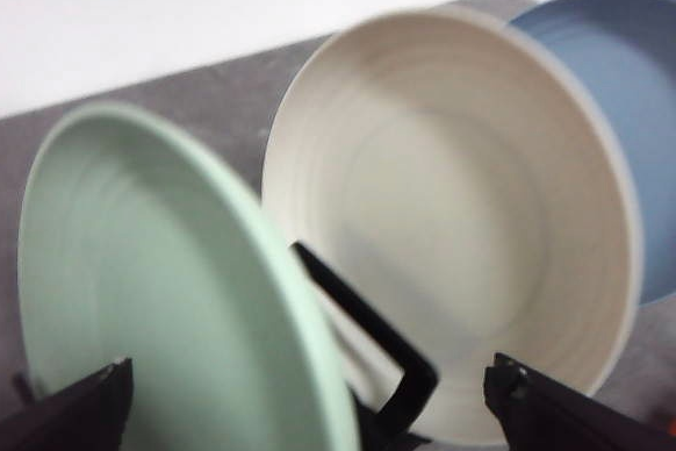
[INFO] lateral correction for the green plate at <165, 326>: 59 millimeters to the left.
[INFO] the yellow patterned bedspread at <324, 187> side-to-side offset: No yellow patterned bedspread visible.
